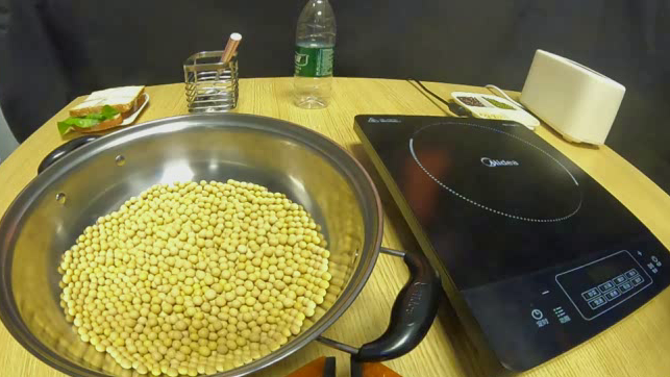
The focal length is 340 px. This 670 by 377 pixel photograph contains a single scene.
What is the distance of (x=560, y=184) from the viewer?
0.301m

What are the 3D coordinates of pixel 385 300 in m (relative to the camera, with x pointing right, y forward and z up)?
(0.037, 0.228, -0.092)

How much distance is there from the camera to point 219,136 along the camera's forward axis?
30.3 cm

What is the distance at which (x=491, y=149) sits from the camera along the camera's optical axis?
35.3cm

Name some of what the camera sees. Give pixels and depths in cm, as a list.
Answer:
- induction cooktop (511, 218): 24.9 cm

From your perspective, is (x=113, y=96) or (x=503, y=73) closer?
(x=113, y=96)

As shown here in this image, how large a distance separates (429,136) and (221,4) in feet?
1.999

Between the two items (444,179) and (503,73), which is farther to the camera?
(503,73)

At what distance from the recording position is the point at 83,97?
0.593 meters

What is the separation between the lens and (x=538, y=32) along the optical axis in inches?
26.37

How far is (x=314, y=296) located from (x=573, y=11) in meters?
0.946

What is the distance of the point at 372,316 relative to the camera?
216 millimetres

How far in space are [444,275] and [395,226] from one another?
101 mm

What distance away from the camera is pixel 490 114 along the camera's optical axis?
545 mm

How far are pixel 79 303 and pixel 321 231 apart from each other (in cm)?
19.8

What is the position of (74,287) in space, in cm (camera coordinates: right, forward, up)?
(-19.3, 18.1, -8.1)

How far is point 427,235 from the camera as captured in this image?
0.227 metres

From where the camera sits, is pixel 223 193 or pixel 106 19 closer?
pixel 223 193
